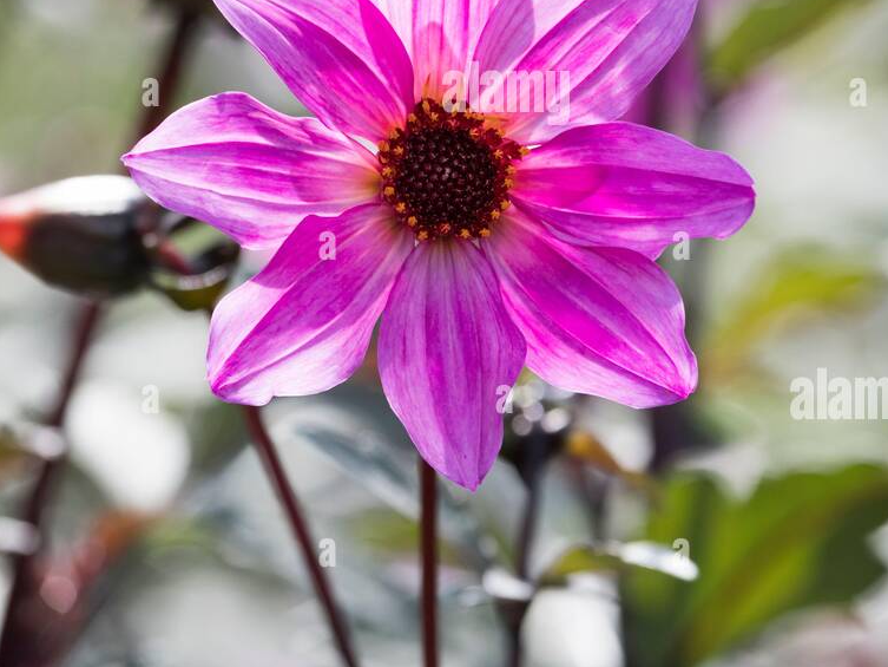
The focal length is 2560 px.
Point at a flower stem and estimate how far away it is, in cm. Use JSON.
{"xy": [331, 619], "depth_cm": 36.5}
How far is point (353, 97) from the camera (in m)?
0.35
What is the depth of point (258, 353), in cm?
33.2
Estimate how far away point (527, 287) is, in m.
0.35
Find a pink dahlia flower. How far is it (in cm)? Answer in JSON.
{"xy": [453, 164], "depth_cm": 34.8}
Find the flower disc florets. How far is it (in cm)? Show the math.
Location: (446, 172)
Endpoints: (403, 124), (492, 223)
Size in pixels = sqrt((492 - 403)^2 + (223 - 124)^2) = 133 px
Actual size: about 1.8 cm
Distance = focal length * actual size / size in pixels = 2560 * 1.8 / 133 = 34.6 cm
